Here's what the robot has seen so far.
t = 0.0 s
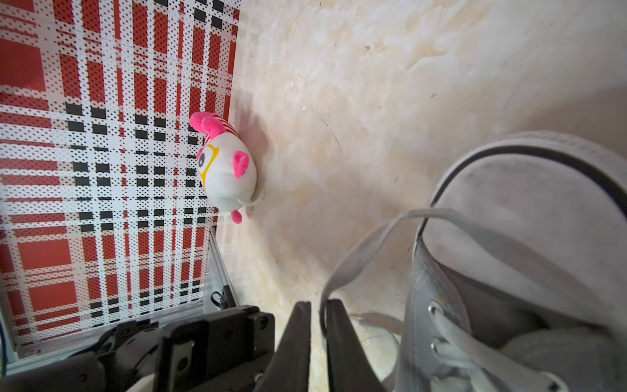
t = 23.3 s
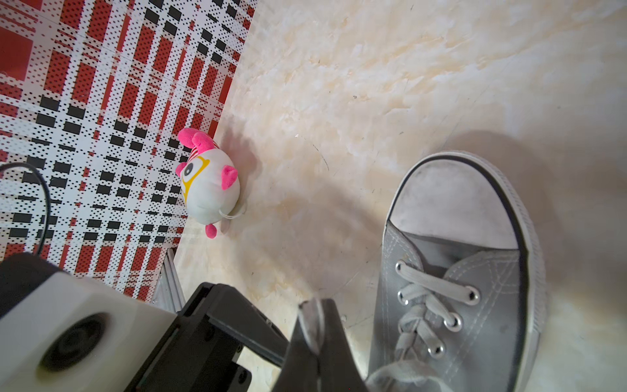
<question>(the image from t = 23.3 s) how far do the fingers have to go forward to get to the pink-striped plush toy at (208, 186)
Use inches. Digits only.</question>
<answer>9.8</answer>
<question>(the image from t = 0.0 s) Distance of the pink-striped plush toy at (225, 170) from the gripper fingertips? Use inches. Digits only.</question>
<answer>11.1</answer>
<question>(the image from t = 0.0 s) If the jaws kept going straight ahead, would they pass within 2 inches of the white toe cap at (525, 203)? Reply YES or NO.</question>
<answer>NO</answer>
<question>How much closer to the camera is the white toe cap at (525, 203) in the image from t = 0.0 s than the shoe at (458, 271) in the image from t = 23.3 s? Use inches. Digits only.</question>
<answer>1.6</answer>
